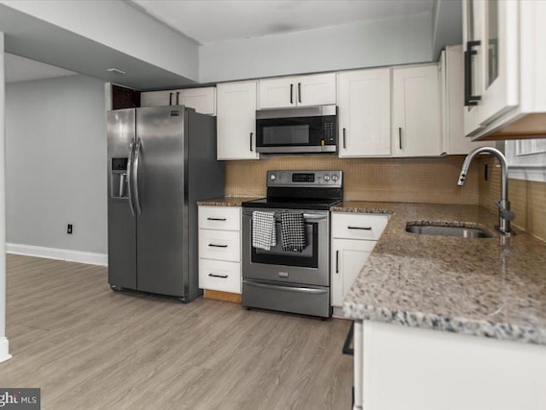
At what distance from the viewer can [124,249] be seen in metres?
3.58

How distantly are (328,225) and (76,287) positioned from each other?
2.71 metres

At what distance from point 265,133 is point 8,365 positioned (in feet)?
8.18

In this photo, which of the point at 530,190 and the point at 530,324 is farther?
the point at 530,190

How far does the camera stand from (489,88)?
0.86 meters

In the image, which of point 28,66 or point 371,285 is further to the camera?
point 28,66

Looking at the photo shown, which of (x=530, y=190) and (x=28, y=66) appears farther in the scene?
(x=28, y=66)

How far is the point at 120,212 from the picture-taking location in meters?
3.57

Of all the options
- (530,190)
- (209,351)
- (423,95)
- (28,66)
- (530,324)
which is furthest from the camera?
(28,66)

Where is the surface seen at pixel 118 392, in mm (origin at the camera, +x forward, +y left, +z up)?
(1978, 815, -988)

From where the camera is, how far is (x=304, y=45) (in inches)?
130

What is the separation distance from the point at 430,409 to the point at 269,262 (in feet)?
8.12

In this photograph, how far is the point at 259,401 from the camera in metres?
1.89

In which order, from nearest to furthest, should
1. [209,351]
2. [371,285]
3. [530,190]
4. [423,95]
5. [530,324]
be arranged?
[530,324], [371,285], [530,190], [209,351], [423,95]

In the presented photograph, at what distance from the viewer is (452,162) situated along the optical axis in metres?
3.18

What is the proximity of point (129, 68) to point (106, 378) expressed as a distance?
8.08 ft

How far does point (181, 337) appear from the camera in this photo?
266cm

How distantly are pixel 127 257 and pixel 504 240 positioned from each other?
125 inches

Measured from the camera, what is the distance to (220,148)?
3.71m

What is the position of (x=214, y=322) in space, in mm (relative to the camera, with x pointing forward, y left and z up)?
(2947, 462, -927)

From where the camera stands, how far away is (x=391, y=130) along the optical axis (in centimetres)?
308

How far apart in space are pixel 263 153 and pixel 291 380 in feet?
6.67

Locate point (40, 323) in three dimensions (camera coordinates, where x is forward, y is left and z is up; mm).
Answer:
(2920, 1801, -916)
